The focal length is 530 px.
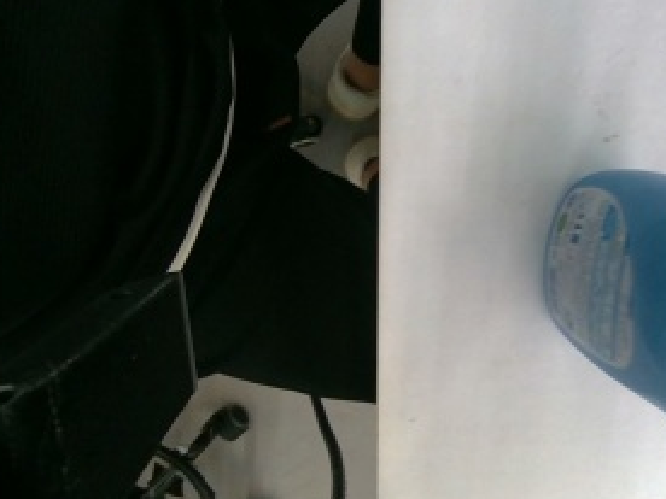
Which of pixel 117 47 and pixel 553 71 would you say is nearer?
pixel 553 71

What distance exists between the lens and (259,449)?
40.53 inches

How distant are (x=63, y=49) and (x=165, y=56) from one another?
6.3 centimetres

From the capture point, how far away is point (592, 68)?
0.260 metres

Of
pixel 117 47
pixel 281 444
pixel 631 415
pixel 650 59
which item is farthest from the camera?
pixel 281 444

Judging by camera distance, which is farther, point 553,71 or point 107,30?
point 107,30

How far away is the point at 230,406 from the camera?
3.363 feet

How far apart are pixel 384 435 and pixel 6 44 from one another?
0.885ft

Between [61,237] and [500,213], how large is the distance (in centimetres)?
24.3

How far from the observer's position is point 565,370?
279 millimetres

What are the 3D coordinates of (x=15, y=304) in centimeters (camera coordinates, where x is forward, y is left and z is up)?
(30.7, 17.2, -3.1)

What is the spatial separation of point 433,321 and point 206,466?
91.0cm

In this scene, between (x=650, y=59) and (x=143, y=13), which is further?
(x=143, y=13)

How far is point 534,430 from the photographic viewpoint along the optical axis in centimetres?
28.5

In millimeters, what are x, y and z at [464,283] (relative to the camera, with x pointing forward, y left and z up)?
(282, -73, -19)

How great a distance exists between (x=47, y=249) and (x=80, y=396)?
0.267m

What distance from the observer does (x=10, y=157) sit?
27.2 centimetres

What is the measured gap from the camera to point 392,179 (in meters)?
0.282

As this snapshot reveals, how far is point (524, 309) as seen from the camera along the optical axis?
0.279 meters

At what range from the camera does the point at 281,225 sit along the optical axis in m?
0.411

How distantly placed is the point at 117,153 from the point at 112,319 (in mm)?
265

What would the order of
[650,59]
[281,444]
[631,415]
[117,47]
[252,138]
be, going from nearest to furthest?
[650,59] < [631,415] < [117,47] < [252,138] < [281,444]

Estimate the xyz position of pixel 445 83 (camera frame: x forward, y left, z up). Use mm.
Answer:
(273, -60, 88)
